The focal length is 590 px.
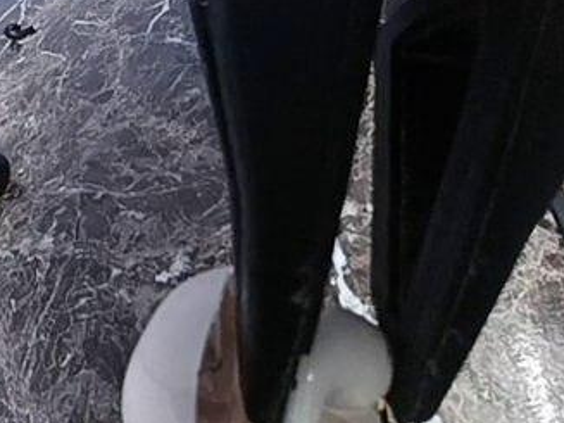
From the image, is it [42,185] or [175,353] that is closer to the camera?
[175,353]

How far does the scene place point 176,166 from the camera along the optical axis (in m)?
0.315

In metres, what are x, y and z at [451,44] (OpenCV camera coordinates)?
(0.028, -0.028, 0.093)

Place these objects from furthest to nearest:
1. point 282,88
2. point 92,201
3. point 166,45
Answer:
point 166,45 > point 92,201 > point 282,88

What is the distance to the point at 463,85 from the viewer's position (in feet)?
0.325

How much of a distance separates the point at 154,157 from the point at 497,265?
27.7cm

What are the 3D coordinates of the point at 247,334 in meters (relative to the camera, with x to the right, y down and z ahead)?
(-0.004, 0.015, 0.069)

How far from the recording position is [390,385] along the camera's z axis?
85mm

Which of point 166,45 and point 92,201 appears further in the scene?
point 166,45

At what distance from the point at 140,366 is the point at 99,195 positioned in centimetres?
24.4

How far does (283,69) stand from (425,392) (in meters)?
0.049

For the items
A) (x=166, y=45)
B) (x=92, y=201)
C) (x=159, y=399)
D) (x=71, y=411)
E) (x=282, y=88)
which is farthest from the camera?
(x=166, y=45)

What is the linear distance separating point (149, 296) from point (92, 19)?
336 mm

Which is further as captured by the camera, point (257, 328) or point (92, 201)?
point (92, 201)

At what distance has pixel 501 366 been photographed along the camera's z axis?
197mm

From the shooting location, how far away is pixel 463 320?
0.235 feet

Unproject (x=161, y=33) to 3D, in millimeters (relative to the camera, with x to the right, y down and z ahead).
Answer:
(-95, -137, 440)

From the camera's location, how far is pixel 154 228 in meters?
0.283

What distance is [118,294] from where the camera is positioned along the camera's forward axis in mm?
256

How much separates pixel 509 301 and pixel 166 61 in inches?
11.39

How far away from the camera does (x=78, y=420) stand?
213 mm

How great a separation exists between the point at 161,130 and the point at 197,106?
28mm

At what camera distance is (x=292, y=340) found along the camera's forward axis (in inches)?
2.72
